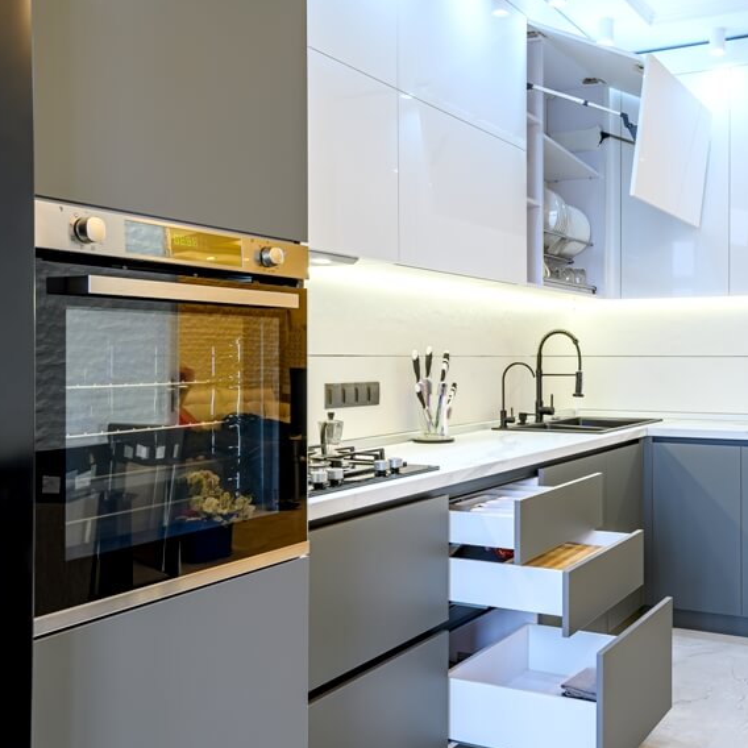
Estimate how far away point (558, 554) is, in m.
2.59
